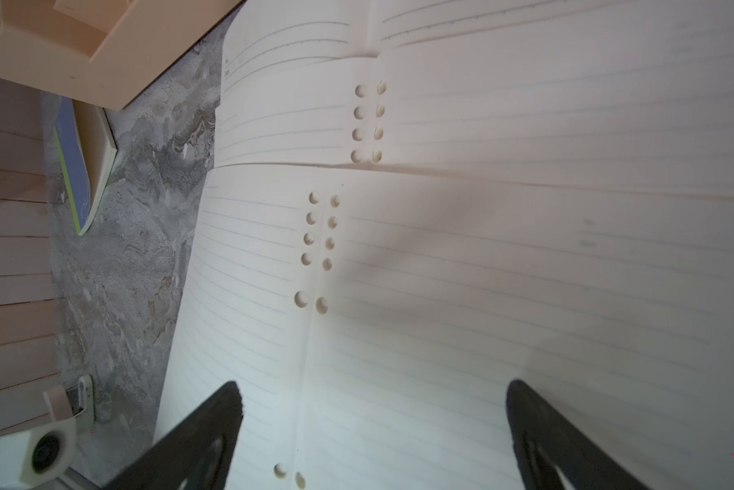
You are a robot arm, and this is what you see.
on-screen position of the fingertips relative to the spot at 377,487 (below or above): above
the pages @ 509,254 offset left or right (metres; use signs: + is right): 0.053
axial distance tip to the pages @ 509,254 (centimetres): 3.4
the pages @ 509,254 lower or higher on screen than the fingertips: higher
